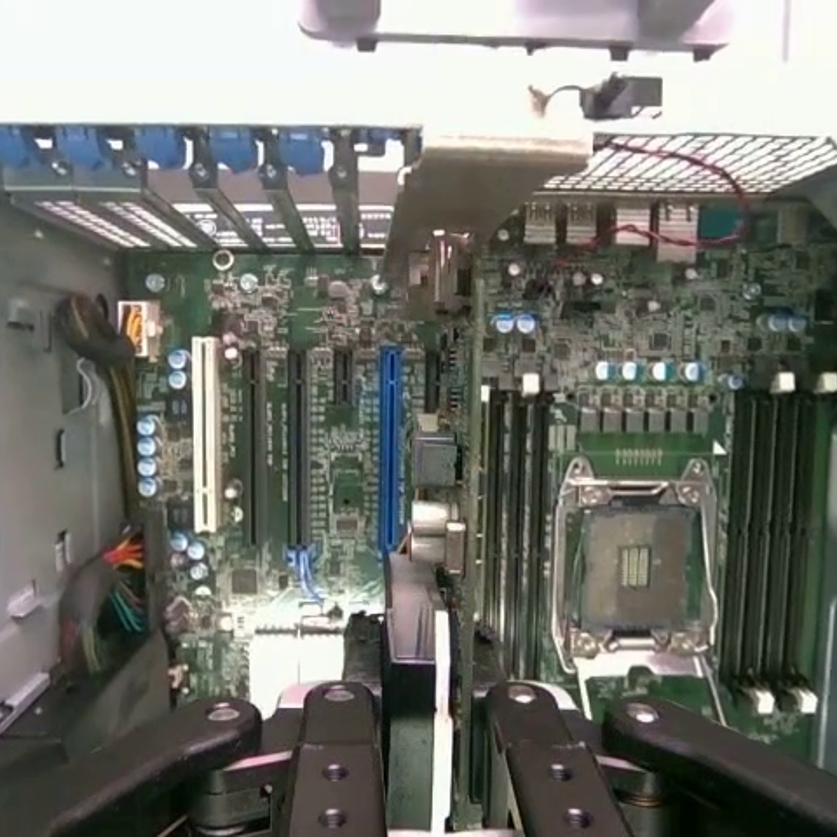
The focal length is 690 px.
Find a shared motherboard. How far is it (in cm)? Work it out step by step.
Position in the image: (614, 400)
Opposite edges: (138, 463), (819, 480)
Size in pixels = sqrt((819 - 138)^2 + (480 - 463)^2) = 681 px
Real size: about 31.4 cm
Distance from the camera = focal length * real size / size in pixels = 690 * 31.4 / 681 = 31.8 cm
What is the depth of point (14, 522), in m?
0.222
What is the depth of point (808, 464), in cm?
31.5
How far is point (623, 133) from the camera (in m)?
0.161
